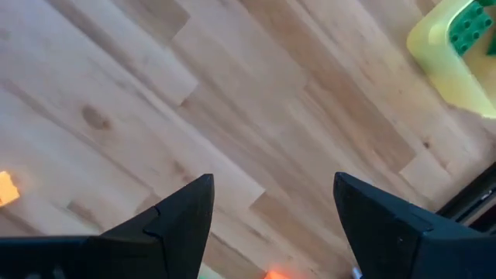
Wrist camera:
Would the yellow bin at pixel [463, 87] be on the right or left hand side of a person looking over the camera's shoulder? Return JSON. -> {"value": "right"}
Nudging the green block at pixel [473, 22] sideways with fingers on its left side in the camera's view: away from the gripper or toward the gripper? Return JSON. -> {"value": "away from the gripper"}
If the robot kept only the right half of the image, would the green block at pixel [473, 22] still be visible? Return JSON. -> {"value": "yes"}
